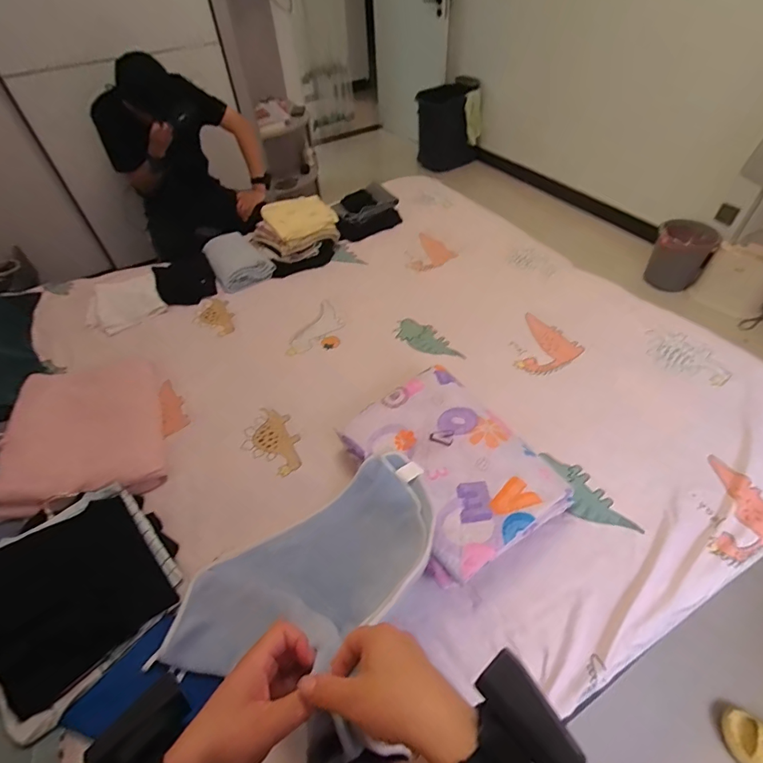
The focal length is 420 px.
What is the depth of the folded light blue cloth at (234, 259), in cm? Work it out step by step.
Opposite edges: (227, 233), (252, 286)
True size ≈ 23.0 cm
Size in pixels = √((252 - 227)² + (286 - 233)²) = 59 px
Depth = focal length · true size / size in pixels = 420 · 23.0 / 59 = 163.7 cm
